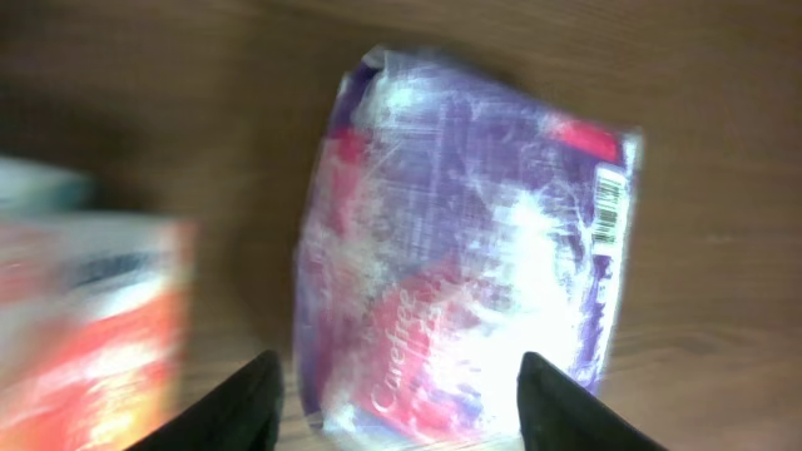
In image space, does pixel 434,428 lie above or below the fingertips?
Pixel 434,428 appears below the fingertips in the picture.
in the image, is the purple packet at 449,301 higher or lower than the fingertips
In the image, the purple packet at 449,301 appears higher than the fingertips.
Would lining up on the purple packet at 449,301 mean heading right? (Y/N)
Y
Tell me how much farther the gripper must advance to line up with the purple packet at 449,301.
31 millimeters ahead.
